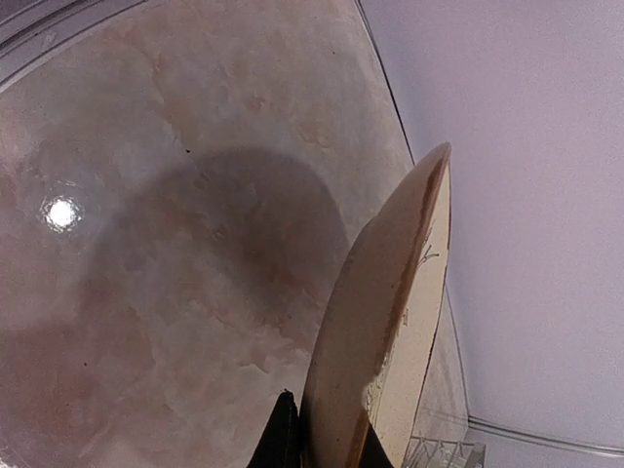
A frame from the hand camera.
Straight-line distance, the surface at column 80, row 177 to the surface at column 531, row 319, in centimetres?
Around 57.2 cm, point to point.
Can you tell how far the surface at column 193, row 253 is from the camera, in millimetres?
I'd estimate 165 mm.
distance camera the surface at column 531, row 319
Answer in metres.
0.452 m, roughly.
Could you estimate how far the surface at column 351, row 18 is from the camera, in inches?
Close to 9.9 in.
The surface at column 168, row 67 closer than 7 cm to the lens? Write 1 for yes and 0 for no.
0
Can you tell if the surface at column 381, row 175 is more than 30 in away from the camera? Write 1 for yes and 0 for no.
0
